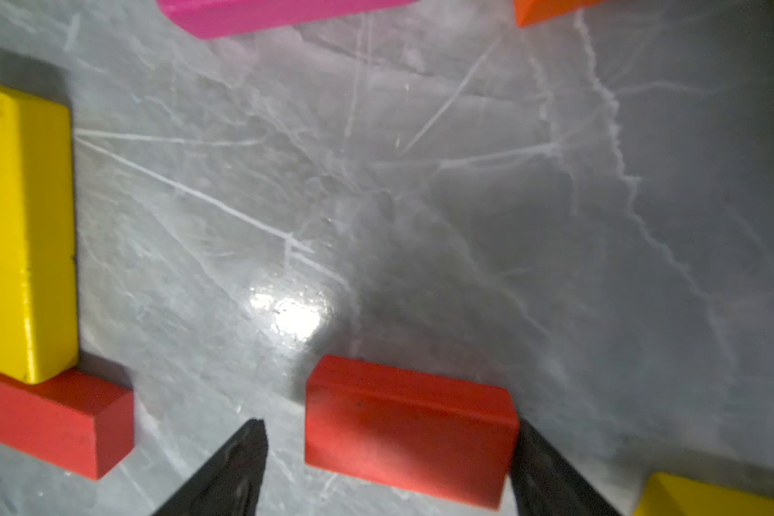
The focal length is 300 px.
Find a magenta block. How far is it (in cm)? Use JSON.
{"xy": [208, 19], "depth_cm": 7.4}
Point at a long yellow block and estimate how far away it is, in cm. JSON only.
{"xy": [685, 509], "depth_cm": 8.0}
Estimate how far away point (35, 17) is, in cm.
9.4
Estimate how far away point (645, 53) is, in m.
0.070
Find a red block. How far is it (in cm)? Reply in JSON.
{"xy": [403, 429], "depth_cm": 8.7}
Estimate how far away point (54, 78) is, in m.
0.097
